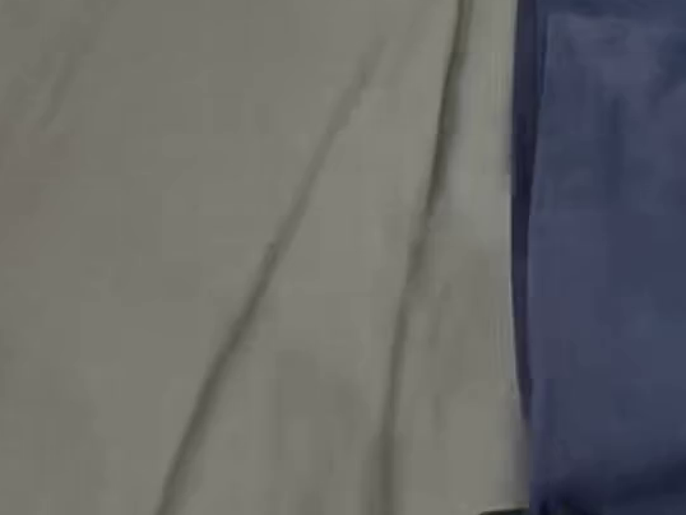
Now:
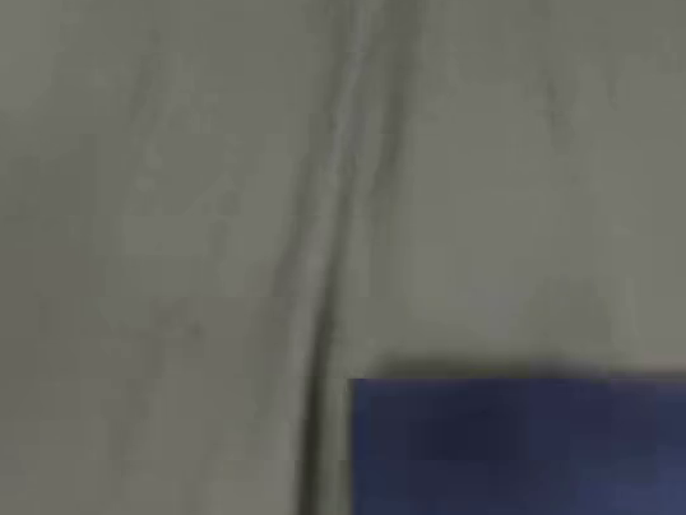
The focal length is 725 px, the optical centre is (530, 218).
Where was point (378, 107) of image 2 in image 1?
out of view
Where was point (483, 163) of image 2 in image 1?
out of view
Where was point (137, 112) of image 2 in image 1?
out of view
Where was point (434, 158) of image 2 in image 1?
out of view
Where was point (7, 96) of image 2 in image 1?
out of view
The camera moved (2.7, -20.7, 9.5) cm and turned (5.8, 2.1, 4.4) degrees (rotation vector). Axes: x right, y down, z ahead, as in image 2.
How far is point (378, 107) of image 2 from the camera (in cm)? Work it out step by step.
Same point in image 1: out of view, so can't triangulate
Depth ≈ 23.4 cm
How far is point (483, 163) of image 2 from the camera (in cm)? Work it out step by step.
Same point in image 1: out of view, so can't triangulate
Depth ≈ 23.0 cm
